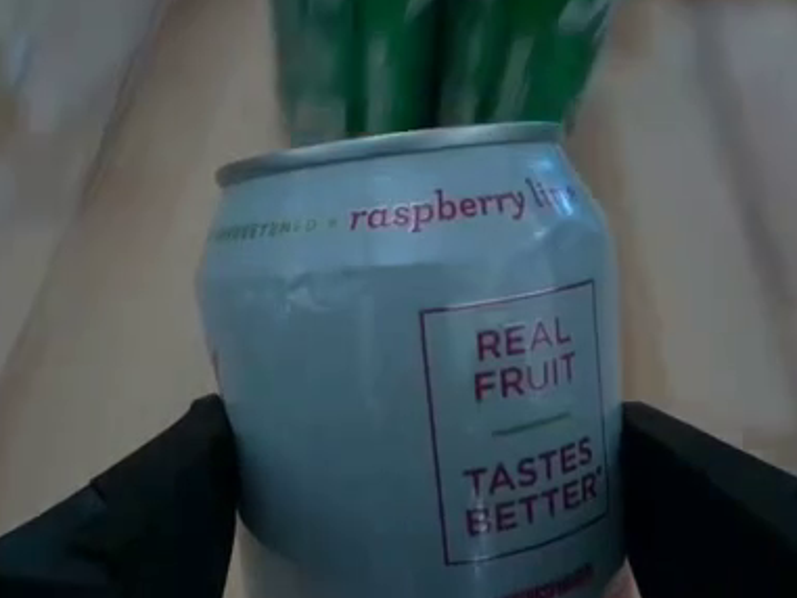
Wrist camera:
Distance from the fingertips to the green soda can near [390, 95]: 18.5 centimetres.
